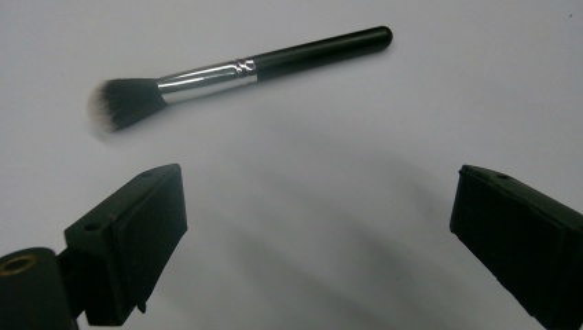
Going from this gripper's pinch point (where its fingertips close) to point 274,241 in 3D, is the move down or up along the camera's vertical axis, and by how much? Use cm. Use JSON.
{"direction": "down", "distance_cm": 2.5}

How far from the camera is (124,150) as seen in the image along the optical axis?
0.460 ft

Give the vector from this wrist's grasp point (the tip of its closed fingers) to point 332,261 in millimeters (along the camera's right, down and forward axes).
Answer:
(8, 32, 8)

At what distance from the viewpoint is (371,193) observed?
13.1cm

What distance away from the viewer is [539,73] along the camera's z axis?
15.5 cm

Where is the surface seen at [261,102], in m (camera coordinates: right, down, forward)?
(-0.015, -0.031, 0.150)

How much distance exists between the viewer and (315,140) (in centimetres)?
14.1

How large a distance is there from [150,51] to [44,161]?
2.99 inches

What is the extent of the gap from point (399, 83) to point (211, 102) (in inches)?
3.80

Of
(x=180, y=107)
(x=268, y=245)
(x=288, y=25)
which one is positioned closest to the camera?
(x=268, y=245)

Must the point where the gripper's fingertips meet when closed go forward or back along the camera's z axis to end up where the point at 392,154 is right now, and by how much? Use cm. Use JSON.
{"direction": "forward", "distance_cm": 2.5}

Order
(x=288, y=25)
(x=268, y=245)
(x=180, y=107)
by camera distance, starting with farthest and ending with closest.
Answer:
(x=288, y=25), (x=180, y=107), (x=268, y=245)

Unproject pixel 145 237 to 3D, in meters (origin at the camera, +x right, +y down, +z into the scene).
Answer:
(-0.035, 0.017, 0.071)

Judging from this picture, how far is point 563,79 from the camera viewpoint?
0.153m

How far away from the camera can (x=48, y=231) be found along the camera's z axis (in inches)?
4.96

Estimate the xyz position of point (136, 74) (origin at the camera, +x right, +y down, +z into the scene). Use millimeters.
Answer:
(-82, -48, 157)

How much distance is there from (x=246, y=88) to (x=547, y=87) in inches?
6.04

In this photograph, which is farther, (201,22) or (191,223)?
(201,22)

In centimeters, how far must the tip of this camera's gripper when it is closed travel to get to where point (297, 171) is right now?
2.4

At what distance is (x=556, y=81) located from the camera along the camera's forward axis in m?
0.153

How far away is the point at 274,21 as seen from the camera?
0.171 m

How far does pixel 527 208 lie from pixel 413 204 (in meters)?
0.065

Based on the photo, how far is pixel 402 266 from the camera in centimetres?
11.9

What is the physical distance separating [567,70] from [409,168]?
0.347ft

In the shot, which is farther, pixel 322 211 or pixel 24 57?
pixel 24 57

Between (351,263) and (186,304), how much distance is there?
0.066 m

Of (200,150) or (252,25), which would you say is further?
(252,25)
